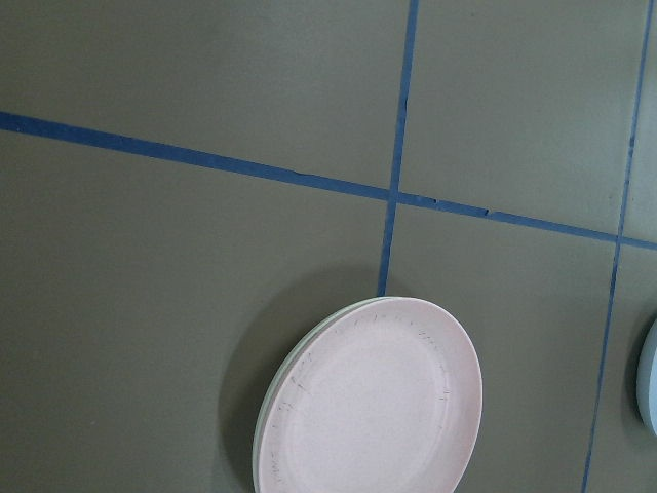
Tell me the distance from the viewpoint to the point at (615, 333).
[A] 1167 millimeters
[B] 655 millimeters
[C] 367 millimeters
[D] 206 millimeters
[B]

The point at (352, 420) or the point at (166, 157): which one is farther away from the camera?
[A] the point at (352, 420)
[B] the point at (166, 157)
[A]

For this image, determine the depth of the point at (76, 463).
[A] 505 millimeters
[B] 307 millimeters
[B]

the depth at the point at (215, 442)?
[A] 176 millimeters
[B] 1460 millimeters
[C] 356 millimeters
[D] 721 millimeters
[C]

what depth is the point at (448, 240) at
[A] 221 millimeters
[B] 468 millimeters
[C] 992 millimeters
[B]

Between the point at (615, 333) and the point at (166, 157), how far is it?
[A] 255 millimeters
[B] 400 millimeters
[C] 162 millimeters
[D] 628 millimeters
[D]

